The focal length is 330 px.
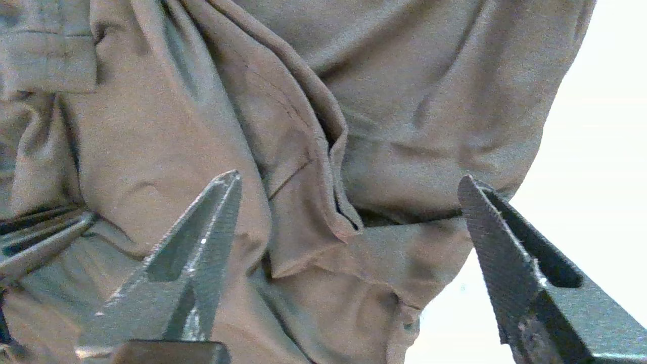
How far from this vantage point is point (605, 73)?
14.2 centimetres

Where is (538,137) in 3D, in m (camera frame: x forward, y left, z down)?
(0.144, -0.095, -0.020)

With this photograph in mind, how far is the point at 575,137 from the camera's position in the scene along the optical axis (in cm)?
15.2

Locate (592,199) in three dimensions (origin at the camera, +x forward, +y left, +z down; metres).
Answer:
(0.157, -0.130, 0.008)

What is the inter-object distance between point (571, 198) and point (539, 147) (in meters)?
0.036

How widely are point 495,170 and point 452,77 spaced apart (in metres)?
0.047

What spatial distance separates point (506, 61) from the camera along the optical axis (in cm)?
13.9

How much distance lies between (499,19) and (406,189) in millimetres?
83

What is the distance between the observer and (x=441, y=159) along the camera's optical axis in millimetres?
159

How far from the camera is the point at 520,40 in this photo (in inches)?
5.35

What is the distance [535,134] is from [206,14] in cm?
15.8

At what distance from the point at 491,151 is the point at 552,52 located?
1.81 inches

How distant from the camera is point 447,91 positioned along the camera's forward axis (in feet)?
0.477

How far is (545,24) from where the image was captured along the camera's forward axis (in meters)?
0.132

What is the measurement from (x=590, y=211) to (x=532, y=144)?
0.051m

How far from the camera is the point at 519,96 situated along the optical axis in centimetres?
13.9

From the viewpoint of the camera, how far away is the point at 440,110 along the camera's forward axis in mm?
151

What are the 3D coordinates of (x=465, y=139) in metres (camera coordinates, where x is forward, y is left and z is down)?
(0.153, -0.066, -0.021)
